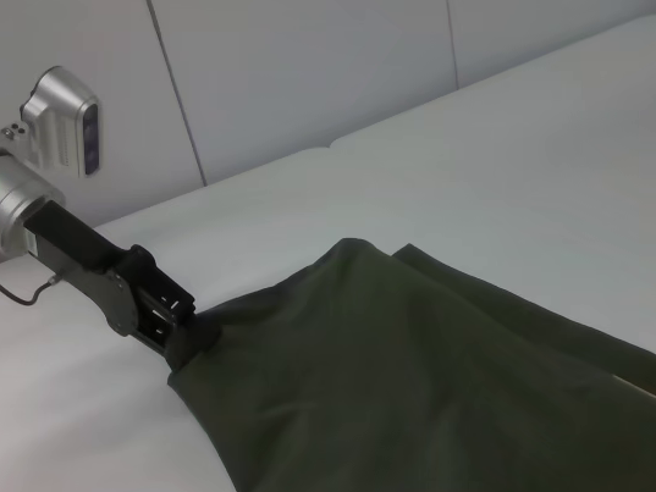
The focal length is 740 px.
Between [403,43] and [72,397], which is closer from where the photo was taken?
[72,397]

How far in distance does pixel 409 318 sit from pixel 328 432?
0.410 feet

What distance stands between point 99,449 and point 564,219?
0.412 m

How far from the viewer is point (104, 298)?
53.5cm

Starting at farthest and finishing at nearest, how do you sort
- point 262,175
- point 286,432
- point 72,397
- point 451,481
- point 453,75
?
point 453,75 → point 262,175 → point 72,397 → point 286,432 → point 451,481

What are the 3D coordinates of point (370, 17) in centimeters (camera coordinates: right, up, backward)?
(5.4, 28.8, -93.7)

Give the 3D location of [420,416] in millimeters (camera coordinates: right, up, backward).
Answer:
(57, -104, -451)

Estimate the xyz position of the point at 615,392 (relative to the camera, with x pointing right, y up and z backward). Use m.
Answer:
(0.168, -0.086, -0.434)

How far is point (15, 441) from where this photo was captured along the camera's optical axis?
521 mm

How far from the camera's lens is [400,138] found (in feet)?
2.948

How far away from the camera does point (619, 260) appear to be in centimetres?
55.8

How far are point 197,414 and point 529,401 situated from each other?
0.215m

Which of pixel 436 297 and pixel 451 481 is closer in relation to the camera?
pixel 451 481

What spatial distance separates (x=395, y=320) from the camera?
545 mm

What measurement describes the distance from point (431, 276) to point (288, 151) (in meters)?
0.409

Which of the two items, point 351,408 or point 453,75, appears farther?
point 453,75

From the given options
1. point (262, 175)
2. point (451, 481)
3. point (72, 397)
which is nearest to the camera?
point (451, 481)

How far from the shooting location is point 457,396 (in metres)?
0.460

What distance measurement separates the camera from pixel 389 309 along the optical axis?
1.835 ft

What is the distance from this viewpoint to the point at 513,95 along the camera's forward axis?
94.8 centimetres

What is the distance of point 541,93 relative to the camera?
0.935 metres

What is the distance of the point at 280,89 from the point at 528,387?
0.571 m

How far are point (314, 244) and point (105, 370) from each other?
0.220 metres
